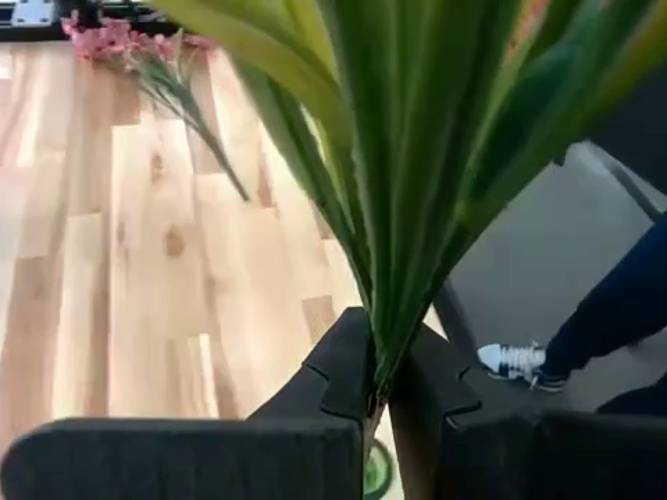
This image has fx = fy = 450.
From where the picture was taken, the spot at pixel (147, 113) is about 0.60 meters away.
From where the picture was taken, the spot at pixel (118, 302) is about 0.44 meters away.
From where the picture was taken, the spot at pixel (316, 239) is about 0.51 meters away.
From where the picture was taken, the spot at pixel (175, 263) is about 0.47 meters away.
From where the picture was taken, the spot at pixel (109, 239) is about 0.48 meters away.
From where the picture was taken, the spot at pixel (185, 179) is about 0.54 meters away.
